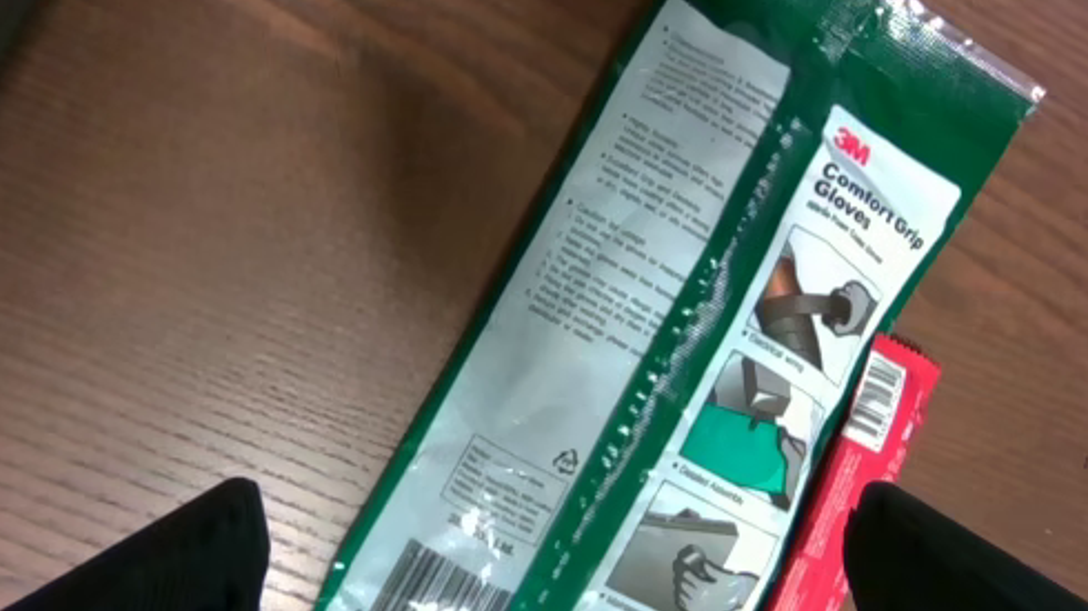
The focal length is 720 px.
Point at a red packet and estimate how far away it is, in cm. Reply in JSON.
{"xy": [898, 376], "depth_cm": 26.0}
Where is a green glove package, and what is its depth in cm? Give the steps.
Location: (800, 121)
Opposite edges: (504, 269), (822, 447)
Size in pixels = √((822 − 504)² + (447 − 269)²) = 364 px
Physical size ≈ 12.4 cm
Distance from the camera = focal length × physical size / size in pixels = 720 × 12.4 / 364 = 24.5 cm
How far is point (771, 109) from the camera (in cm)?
24.3
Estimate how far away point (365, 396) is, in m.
0.23
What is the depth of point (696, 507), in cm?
23.3
